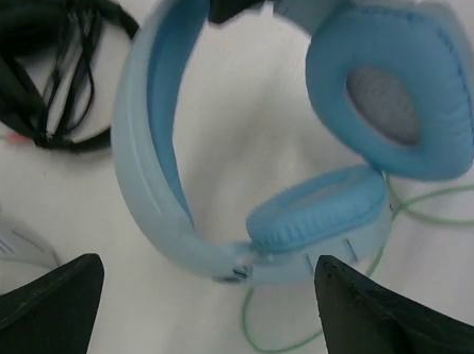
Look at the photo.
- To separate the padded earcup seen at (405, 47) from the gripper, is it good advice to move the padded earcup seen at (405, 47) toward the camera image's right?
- yes
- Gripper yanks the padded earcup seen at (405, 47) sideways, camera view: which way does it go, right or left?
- left
